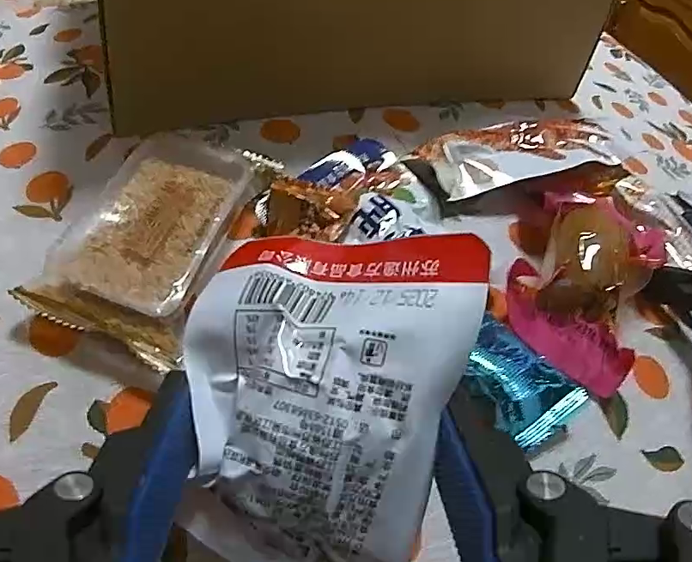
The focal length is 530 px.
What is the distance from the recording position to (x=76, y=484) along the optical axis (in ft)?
0.236

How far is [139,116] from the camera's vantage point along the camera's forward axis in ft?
0.739

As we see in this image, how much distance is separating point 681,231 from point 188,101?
25.7cm

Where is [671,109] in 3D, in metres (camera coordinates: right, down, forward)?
(0.289, -0.144, 0.382)

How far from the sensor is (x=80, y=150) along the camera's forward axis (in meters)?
0.221

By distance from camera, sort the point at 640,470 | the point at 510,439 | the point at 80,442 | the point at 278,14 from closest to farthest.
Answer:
the point at 510,439
the point at 80,442
the point at 640,470
the point at 278,14

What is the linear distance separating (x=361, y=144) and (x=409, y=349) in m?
0.143

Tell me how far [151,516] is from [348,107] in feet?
0.786

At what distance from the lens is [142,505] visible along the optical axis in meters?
0.075

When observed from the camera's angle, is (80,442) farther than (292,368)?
Yes

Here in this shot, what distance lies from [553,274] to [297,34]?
15.4 centimetres

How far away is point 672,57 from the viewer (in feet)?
3.802

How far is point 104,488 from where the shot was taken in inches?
2.93

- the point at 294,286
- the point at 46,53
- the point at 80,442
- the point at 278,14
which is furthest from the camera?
the point at 46,53

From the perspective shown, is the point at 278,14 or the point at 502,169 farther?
the point at 502,169

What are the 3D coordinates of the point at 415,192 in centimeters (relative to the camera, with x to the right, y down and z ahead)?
(2.9, -3.6, 21.5)

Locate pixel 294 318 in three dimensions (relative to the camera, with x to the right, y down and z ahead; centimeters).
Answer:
(-1.1, 0.8, 11.4)

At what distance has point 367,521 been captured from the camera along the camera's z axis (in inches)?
4.13

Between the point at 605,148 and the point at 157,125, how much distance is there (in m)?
0.236

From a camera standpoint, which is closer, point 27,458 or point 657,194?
point 27,458

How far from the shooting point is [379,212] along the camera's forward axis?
0.652ft

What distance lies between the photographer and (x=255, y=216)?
0.193 meters

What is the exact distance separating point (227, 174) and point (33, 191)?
0.091 meters
